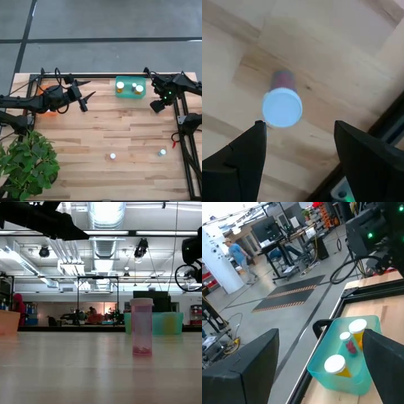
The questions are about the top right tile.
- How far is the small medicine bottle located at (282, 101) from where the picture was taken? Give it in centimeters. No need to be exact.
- Around 12 cm.
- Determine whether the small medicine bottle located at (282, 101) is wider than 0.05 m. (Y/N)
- N.
